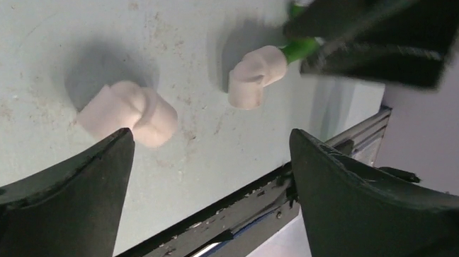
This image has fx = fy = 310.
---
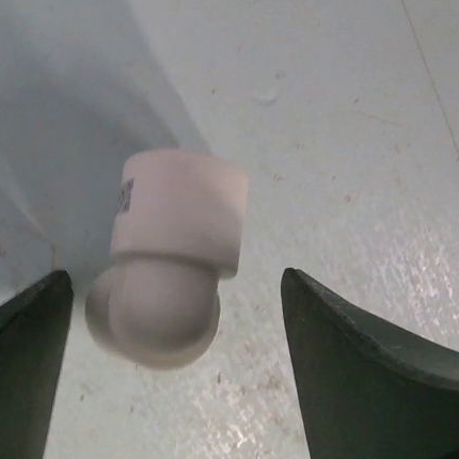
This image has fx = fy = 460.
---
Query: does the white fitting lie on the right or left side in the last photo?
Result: left
